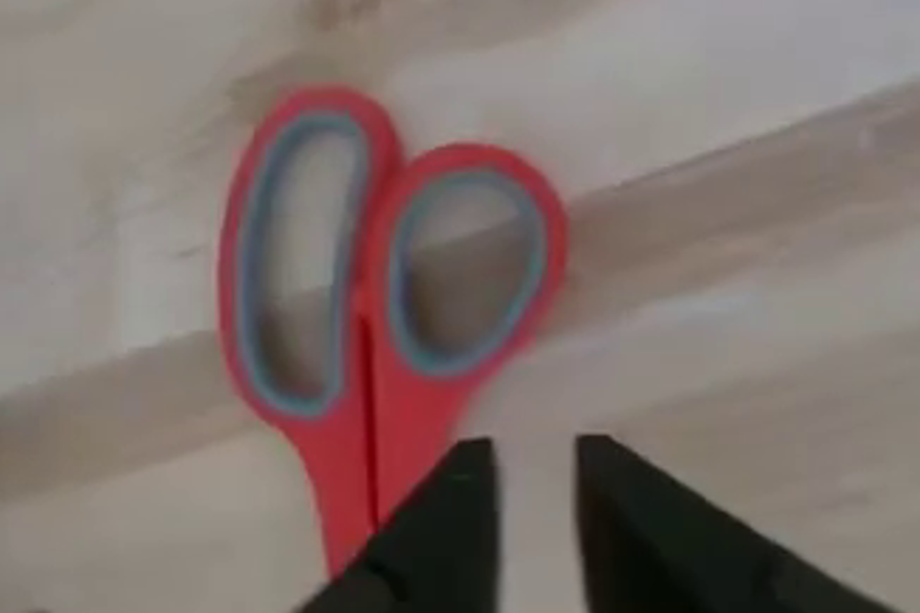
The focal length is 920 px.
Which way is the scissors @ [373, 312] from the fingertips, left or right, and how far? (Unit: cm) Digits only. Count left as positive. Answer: 2.5
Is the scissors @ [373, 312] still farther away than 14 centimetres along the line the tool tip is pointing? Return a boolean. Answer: False
